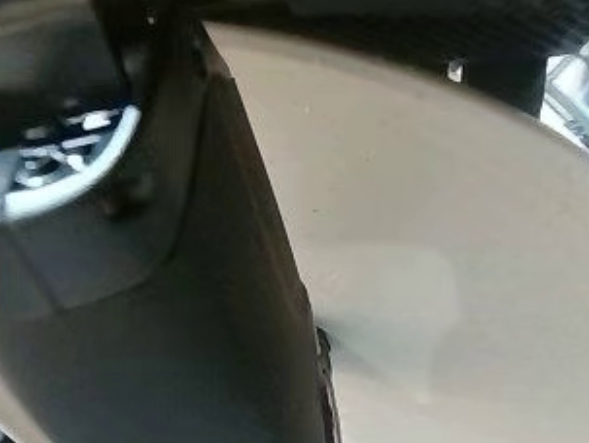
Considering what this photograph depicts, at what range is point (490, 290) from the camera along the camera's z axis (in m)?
0.117

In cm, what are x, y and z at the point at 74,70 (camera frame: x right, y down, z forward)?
(-1.8, -1.2, 5.1)

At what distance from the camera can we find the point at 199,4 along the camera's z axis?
0.057 m

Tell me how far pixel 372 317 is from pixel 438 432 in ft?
0.143

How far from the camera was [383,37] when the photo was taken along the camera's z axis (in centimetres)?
7.3

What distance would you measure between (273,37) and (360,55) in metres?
0.011

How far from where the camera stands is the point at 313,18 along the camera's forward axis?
6.8cm

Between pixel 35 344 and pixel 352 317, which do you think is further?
pixel 352 317

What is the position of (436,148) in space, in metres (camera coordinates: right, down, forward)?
(0.022, -0.011, 0.089)

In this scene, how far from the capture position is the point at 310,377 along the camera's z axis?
7.5 cm

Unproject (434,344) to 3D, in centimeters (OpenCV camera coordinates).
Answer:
(3.4, 3.0, 13.9)

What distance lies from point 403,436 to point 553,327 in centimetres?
6.8

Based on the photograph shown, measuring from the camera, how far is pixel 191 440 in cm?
6.8

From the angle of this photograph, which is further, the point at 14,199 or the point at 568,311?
the point at 568,311

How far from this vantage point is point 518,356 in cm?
12.6

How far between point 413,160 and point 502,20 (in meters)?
0.033

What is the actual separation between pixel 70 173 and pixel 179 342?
0.79 inches

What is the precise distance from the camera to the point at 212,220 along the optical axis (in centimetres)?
5.7

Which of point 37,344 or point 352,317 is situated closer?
point 37,344

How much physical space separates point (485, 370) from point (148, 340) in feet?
0.330

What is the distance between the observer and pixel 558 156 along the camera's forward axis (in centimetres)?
8.1
